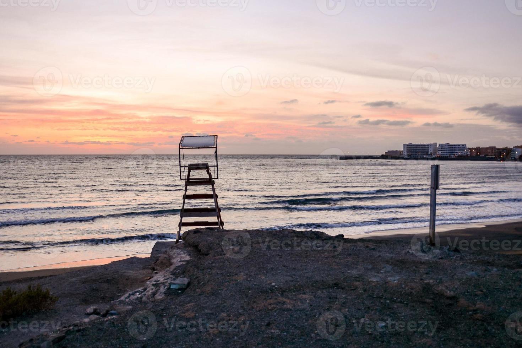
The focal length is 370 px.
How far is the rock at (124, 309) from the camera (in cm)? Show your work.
Endpoints: (115, 310), (132, 306)
True span ~ 29.6 cm
Span in the image = sqrt((132 - 115)**2 + (310 - 306)**2) = 17 px
Distance from the camera = focal length * true span / span in the image = 370 * 29.6 / 17 = 644.2 cm
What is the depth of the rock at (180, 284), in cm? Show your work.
Endpoints: (170, 283), (189, 283)
True span ~ 37.2 cm
Span in the image = 189 - 170 = 19 px
Distance from the camera = focal length * true span / span in the image = 370 * 37.2 / 19 = 724.4 cm
